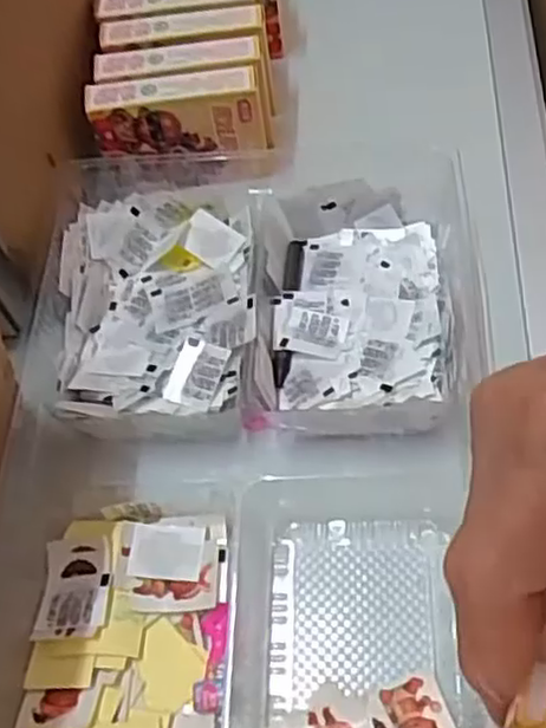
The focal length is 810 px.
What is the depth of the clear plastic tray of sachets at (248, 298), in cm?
41.5
